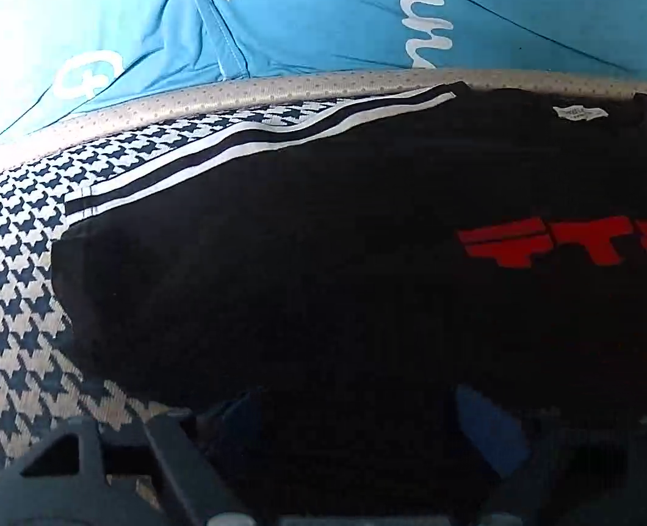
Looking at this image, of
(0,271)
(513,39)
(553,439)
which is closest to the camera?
(553,439)

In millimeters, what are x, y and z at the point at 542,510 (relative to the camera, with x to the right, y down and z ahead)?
(35, 40, 60)

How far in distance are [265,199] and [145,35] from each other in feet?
0.684

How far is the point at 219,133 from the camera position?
0.256 metres

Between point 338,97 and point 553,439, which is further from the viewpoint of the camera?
point 338,97

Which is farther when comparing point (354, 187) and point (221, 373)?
point (354, 187)

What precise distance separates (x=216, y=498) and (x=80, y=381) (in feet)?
0.459

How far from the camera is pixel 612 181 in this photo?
208mm

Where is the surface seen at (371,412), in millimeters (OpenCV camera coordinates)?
(15, 49, 143)

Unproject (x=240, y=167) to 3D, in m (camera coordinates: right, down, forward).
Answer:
(-0.045, -0.052, 0.241)

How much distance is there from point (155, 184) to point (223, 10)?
6.04 inches

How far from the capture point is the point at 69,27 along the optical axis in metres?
0.304

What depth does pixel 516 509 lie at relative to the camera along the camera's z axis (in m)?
0.061

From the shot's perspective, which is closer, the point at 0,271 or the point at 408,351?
the point at 408,351

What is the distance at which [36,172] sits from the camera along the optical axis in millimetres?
305

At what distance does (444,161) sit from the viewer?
0.227m

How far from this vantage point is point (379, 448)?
0.450 feet

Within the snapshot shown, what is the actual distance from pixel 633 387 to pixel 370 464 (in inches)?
3.98

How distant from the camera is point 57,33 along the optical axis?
30.5 cm

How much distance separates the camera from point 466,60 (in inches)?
12.51

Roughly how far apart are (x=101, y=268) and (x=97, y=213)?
74 millimetres

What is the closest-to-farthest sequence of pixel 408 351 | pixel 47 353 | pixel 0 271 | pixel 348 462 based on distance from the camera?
pixel 348 462 → pixel 408 351 → pixel 47 353 → pixel 0 271

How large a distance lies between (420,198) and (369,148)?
4.9 centimetres
